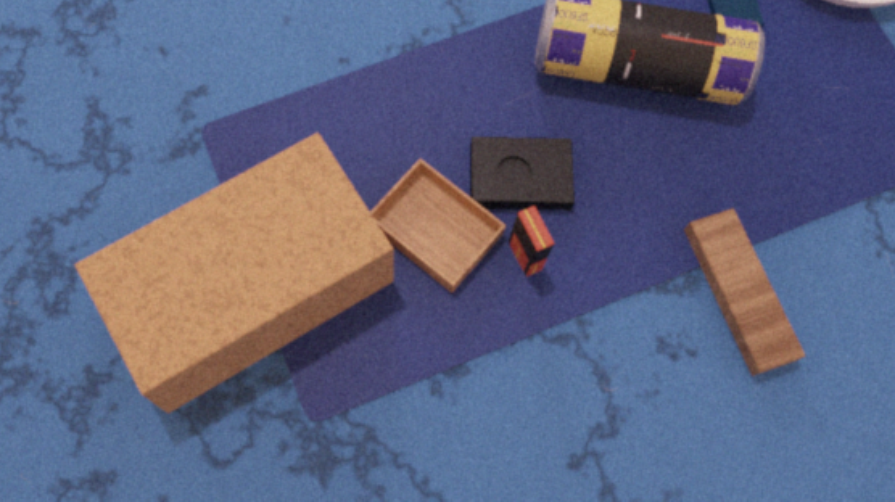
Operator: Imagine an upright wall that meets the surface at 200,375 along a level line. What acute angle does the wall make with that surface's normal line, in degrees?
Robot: About 90°
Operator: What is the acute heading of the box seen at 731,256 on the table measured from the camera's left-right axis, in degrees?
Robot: About 71°
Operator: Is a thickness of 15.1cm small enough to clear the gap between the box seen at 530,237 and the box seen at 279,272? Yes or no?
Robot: No
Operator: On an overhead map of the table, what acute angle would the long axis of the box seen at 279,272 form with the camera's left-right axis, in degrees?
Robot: About 33°
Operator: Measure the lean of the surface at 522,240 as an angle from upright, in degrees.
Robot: About 1°
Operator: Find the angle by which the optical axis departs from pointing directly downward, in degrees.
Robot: About 19°
